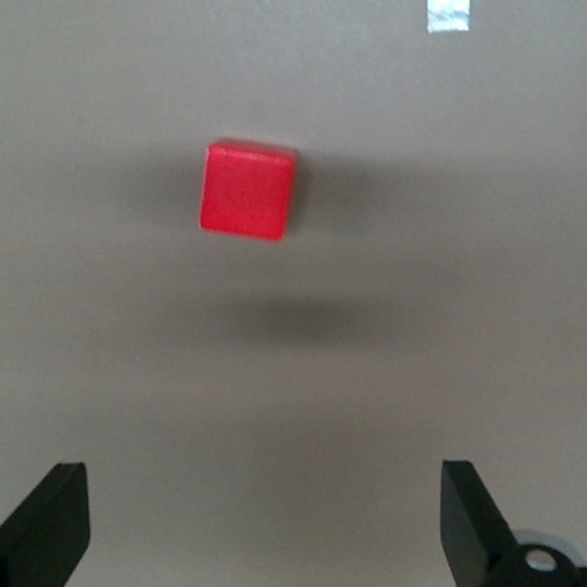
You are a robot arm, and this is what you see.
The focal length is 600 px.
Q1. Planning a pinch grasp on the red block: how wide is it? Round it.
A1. 0.05 m

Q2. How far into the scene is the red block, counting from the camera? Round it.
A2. 0.33 m

